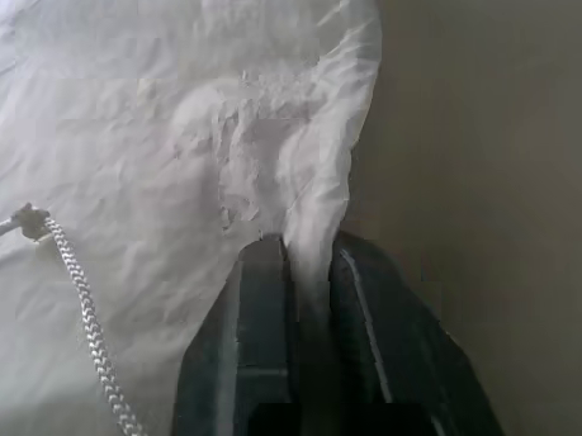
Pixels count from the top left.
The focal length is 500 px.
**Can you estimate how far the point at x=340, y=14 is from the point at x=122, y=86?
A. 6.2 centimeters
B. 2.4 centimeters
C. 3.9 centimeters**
A.

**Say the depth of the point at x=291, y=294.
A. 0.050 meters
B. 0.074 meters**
B.

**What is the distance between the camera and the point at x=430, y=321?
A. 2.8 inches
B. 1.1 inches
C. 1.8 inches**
A.

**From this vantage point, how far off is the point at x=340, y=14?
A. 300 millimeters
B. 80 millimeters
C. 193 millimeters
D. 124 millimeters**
D.

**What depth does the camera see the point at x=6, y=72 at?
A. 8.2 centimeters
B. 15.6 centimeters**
B.

